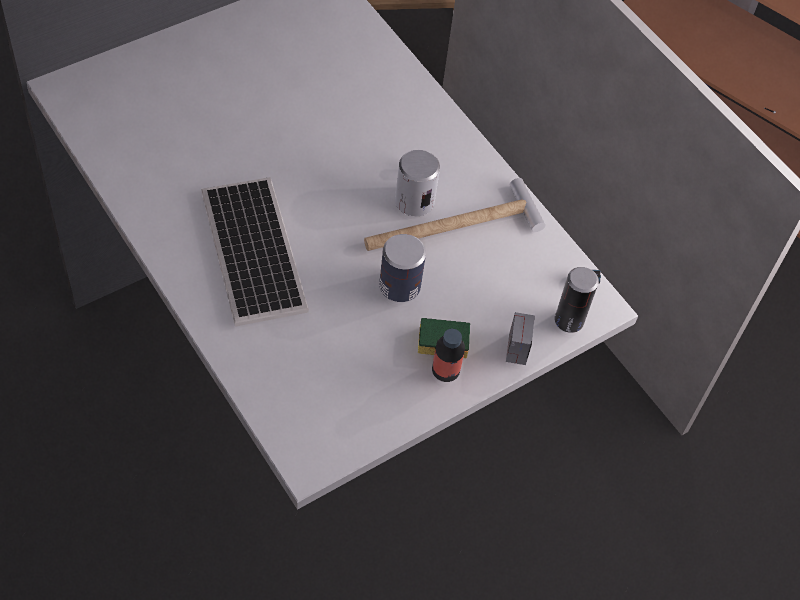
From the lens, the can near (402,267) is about 7 feet away.
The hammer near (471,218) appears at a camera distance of 8 feet.
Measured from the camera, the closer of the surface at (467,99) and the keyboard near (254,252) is the keyboard near (254,252).
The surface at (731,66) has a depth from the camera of 11 feet.
